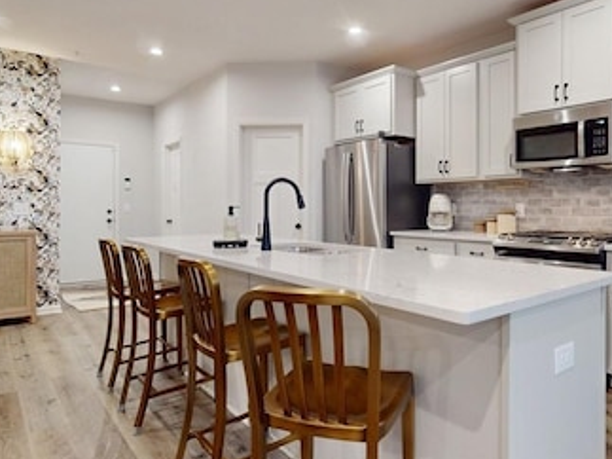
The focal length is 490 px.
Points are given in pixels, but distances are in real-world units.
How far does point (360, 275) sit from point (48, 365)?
3.02 metres

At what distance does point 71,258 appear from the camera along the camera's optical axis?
7264 millimetres

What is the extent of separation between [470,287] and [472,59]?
3.08 metres

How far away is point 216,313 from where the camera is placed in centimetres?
180

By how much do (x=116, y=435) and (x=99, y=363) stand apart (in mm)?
1263

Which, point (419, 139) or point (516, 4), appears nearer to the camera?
point (516, 4)

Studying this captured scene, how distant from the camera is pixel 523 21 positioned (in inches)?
132

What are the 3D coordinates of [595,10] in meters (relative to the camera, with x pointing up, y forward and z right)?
(1.43, 2.93, 1.91)

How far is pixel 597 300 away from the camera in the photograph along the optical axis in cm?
160

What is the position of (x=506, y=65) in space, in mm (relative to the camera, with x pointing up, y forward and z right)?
(1310, 3681, 1617)

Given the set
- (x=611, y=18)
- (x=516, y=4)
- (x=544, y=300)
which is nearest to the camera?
(x=544, y=300)

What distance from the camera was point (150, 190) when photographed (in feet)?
25.6

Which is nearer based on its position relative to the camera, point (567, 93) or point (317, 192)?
point (567, 93)

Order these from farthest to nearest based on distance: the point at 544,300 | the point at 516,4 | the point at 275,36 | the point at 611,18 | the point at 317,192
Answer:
the point at 317,192 > the point at 275,36 > the point at 516,4 > the point at 611,18 > the point at 544,300

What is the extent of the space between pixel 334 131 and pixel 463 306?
13.7 ft

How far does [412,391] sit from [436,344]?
0.18 metres

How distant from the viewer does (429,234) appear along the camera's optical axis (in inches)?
160

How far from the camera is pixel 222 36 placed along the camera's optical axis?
177 inches

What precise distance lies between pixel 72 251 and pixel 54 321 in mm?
2297

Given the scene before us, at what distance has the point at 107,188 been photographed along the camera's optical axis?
7460 mm

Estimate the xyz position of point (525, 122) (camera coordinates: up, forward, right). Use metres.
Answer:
(0.79, 3.39, 1.63)

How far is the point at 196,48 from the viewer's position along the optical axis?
485cm

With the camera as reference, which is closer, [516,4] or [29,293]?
[516,4]
